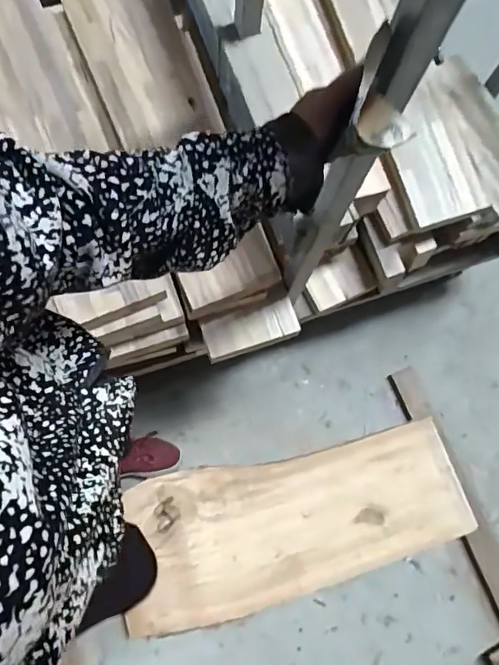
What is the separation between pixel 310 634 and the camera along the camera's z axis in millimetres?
1120

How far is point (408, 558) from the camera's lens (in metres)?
1.176

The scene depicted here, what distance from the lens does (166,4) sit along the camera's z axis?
3.009 ft

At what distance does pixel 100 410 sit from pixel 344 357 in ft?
3.254

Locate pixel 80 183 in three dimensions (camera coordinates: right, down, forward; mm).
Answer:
(-101, -89, 289)

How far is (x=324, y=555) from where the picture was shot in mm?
1113

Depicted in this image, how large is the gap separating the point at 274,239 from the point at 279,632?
2.939ft

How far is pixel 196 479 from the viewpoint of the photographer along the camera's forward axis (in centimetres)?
114.3

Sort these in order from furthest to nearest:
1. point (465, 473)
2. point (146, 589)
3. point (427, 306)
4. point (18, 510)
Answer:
point (427, 306)
point (465, 473)
point (146, 589)
point (18, 510)

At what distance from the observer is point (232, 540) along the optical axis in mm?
1117

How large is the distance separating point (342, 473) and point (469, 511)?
302 mm

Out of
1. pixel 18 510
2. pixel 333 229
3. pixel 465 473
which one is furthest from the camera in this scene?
pixel 465 473

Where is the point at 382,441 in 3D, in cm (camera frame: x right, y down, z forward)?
(32.3, 26.5, 117.5)

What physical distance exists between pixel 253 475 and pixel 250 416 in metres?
0.154

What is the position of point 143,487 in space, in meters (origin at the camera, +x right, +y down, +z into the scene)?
(-0.245, 0.359, 1.125)

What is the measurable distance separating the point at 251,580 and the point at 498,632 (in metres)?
0.604

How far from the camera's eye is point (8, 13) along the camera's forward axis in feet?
2.689

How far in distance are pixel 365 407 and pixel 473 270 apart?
1.687 feet

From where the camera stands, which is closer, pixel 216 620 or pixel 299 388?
pixel 216 620

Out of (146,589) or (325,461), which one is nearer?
(146,589)

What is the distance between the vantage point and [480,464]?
4.125 ft

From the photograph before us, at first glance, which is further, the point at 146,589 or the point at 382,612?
the point at 382,612

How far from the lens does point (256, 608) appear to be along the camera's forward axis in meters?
1.083
